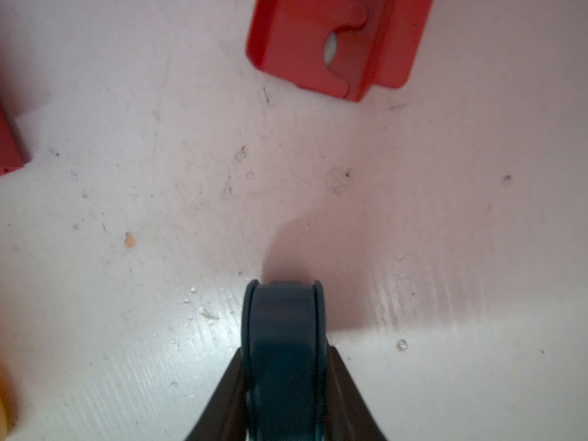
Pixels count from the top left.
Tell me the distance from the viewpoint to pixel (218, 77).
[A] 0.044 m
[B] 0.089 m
B
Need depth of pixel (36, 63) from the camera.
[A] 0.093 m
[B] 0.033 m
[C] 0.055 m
A
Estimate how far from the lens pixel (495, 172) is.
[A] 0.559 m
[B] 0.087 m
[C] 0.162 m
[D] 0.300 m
B
